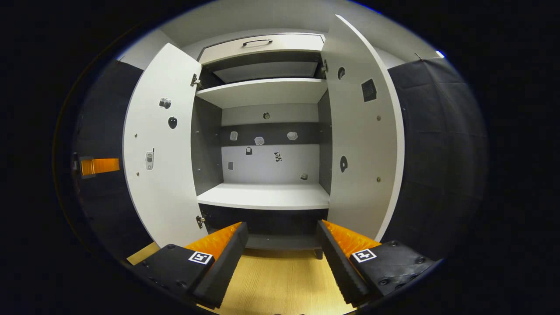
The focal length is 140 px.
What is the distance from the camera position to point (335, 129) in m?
0.35

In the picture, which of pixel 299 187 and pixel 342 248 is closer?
pixel 342 248

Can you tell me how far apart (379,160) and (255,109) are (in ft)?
2.06

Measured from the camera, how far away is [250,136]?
0.67 meters

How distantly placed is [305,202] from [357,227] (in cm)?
23.9

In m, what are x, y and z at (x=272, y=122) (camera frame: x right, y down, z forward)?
(-0.039, -0.210, 0.653)

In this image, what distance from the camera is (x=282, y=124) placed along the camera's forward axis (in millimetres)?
652

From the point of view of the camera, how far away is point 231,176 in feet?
2.30

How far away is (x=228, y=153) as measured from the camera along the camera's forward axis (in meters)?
0.69

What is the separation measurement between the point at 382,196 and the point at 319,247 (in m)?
0.41

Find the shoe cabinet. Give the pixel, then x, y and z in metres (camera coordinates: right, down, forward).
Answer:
[267, 197], at (-0.051, 0.151, 0.497)

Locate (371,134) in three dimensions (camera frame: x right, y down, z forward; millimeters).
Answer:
(142, -46, 184)

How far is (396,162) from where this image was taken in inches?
4.97

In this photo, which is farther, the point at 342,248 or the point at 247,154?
the point at 247,154

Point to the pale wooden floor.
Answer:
(280, 280)

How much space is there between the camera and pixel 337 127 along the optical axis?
340mm

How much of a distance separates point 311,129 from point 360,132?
0.44 metres

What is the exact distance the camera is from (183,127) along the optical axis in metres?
0.37

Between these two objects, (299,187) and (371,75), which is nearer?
(371,75)
